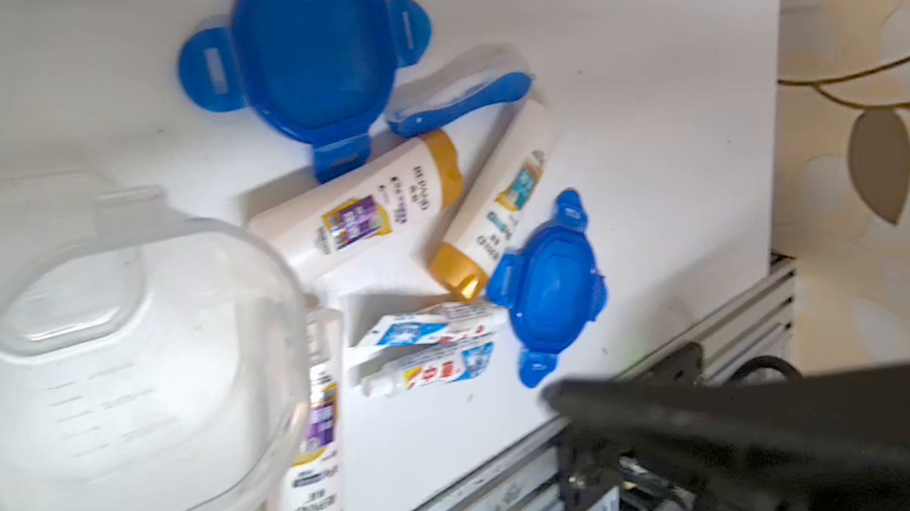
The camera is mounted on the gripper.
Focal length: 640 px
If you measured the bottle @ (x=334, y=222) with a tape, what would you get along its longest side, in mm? about 103 millimeters
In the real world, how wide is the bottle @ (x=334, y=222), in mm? about 38 millimeters
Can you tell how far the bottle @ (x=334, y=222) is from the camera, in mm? about 306 millimeters
